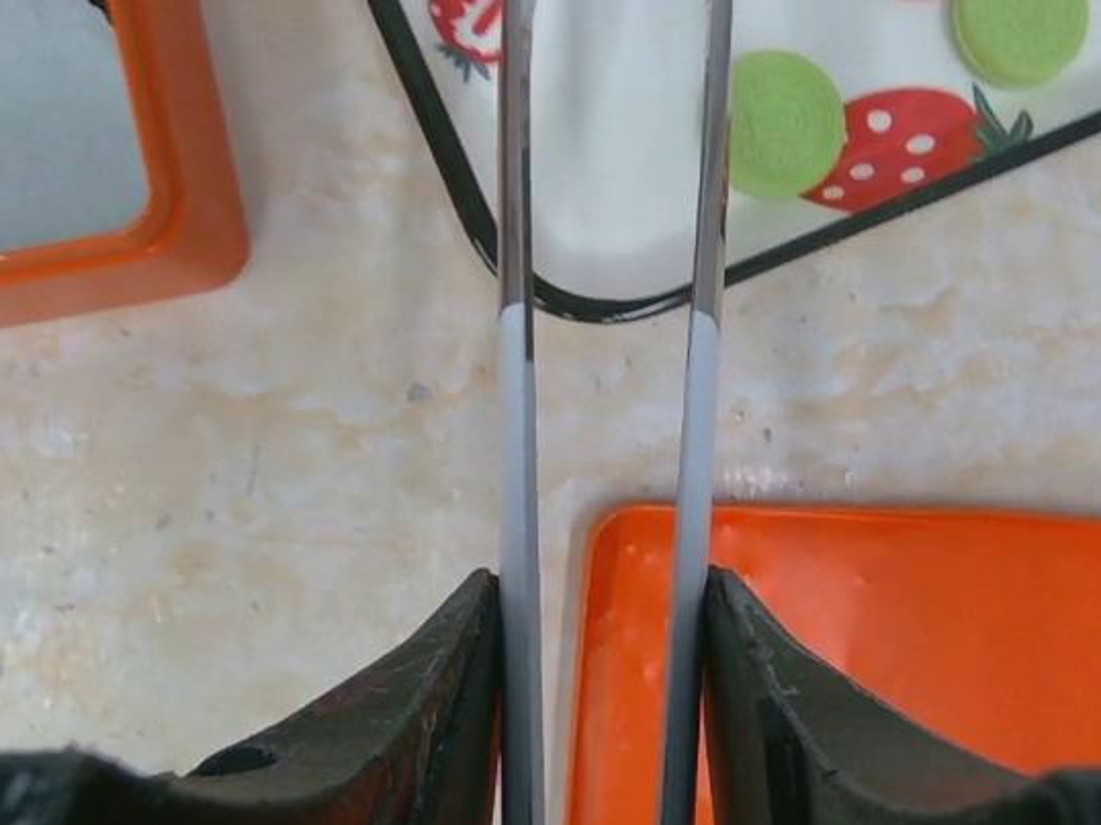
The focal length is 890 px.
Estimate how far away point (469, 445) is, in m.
0.276
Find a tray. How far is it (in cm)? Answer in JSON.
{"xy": [1081, 641], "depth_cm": 29.6}
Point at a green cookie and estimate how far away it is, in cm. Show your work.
Pixel: (786, 101)
Edges: (787, 54), (787, 197)
Size in pixels = 197 - 54 = 143 px
Physical size ≈ 4.4 cm
Depth = focal length * physical size / size in pixels = 890 * 4.4 / 143 = 27.4 cm
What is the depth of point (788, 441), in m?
0.287
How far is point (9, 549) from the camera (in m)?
0.263
